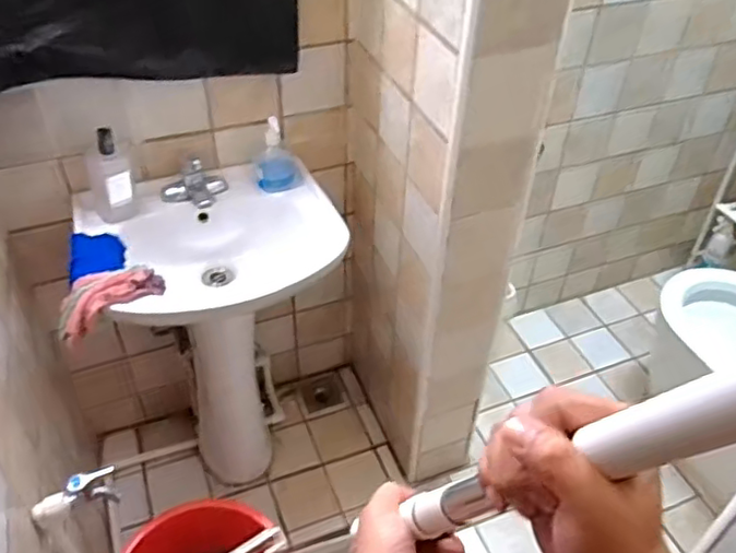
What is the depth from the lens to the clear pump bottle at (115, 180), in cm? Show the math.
Edges: (102, 126), (119, 222)
Physical span across the line of sight ≈ 18.8 cm
Span in the image = √((119 - 102)² + (222 - 126)²) = 97 px
Focal length ≈ 660 px
Depth = focal length · physical span / span in the image = 660 · 18.8 / 97 = 127.9 cm
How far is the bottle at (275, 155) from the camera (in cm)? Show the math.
Edges: (268, 117), (298, 185)
Physical span across the line of sight ≈ 15.6 cm
Span in the image = √((298 - 268)² + (185 - 117)²) = 74 px
Depth = focal length · physical span / span in the image = 660 · 15.6 / 74 = 139.1 cm
